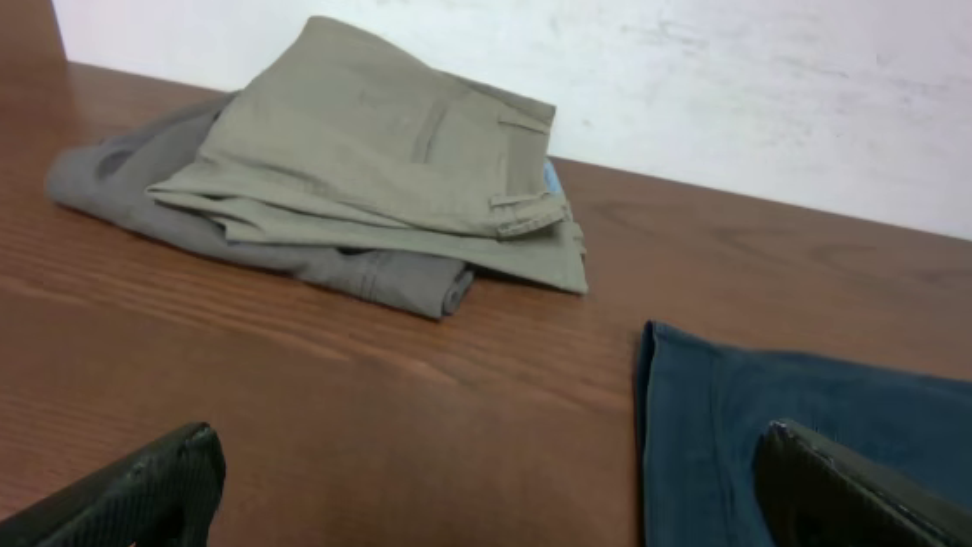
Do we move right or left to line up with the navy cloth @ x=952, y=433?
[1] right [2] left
[1] right
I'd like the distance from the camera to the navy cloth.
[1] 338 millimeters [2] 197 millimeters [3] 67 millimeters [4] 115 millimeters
[1] 338 millimeters
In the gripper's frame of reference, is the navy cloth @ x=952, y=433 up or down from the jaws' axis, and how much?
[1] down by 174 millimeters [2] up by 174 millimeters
[1] down by 174 millimeters
